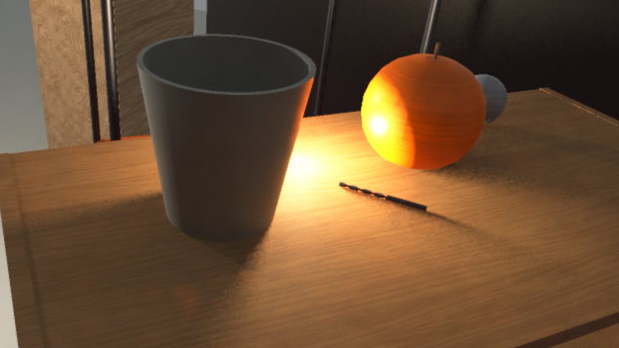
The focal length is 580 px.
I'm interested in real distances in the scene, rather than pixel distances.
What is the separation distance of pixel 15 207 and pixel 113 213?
0.181 feet

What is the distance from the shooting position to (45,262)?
281mm

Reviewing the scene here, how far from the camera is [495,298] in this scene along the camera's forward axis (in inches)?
11.91

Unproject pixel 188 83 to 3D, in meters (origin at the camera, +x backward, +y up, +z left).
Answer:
(-0.334, 0.052, 0.070)

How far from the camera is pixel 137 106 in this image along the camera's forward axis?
2462mm

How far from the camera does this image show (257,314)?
0.882 ft

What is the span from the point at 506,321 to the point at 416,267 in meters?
0.052

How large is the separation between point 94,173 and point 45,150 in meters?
0.047

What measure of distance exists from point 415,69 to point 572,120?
0.725ft

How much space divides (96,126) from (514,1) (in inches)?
27.92

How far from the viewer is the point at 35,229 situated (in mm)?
303

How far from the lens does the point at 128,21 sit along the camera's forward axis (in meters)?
2.251

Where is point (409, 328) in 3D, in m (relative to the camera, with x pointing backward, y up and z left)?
(-0.274, -0.072, -0.046)

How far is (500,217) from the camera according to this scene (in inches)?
14.69

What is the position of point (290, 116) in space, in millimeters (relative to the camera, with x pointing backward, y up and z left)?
(-286, 28, 9)

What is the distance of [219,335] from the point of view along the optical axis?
0.834ft

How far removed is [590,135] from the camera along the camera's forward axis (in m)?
0.504
